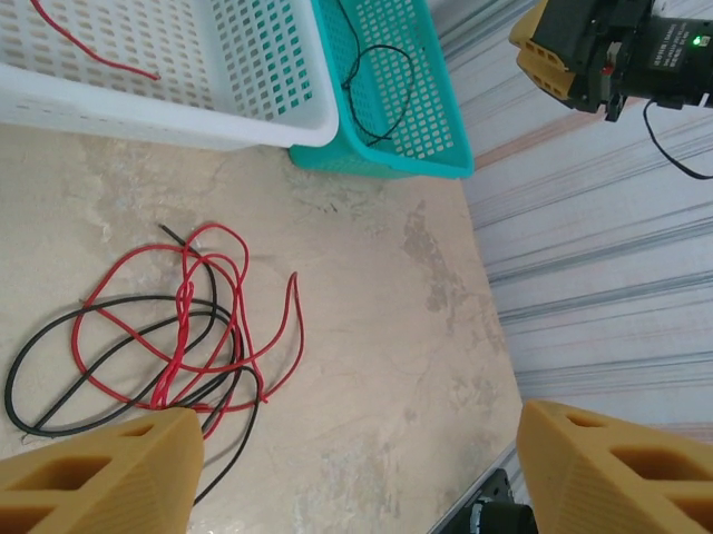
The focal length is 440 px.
What distance separates the spot at pixel 261,385 from the camera? Measure in cm.
Answer:
Approximately 35.6 cm.
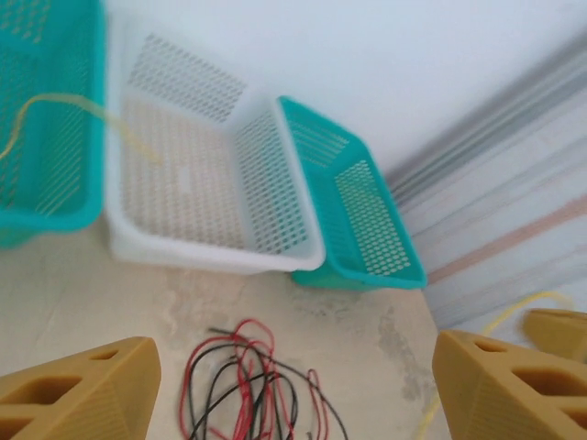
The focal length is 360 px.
What distance separates the spot at pixel 274,406 from the camera? Measure in cm.
Answer:
Approximately 41.2 cm.
